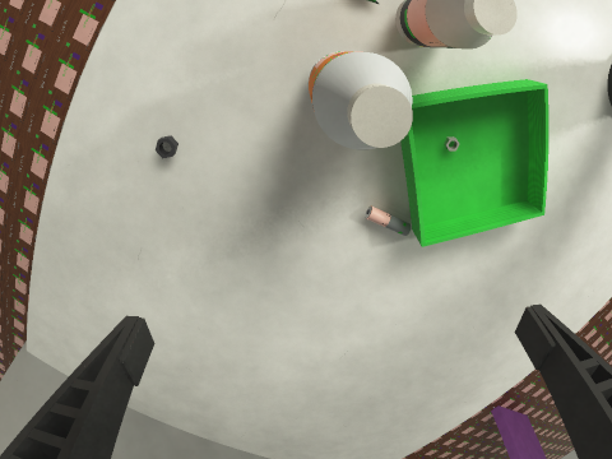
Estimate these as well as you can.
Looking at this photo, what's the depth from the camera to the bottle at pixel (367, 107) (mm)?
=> Its depth is about 153 mm.
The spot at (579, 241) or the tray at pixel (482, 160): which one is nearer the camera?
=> The nearer one is the tray at pixel (482, 160).
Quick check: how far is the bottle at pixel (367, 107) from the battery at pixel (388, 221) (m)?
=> I'd say 0.211 m.
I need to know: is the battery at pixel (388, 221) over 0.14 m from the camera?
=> yep
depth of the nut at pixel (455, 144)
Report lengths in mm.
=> The camera is 318 mm from the nut at pixel (455, 144).
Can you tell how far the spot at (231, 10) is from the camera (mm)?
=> About 261 mm.
